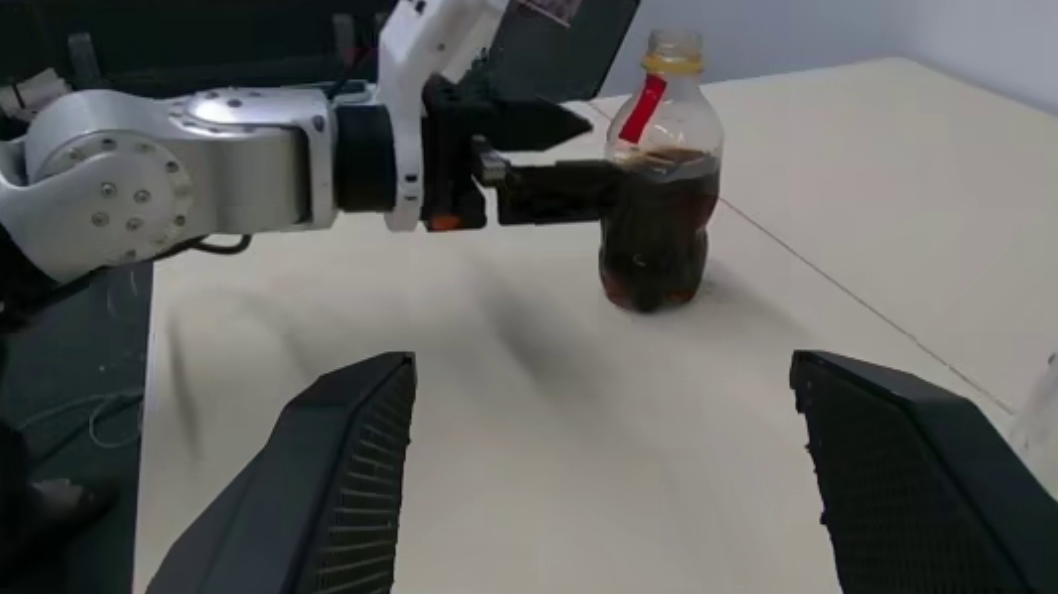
What's the camera's distance to the bottle @ [665, 142]? Give it in cm. Return JSON.
=> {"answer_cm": 38.5}
If you measured the bottle @ [665, 142] with a tape, what would you get along its longest side? Give it in cm. Return JSON.
=> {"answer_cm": 14.4}
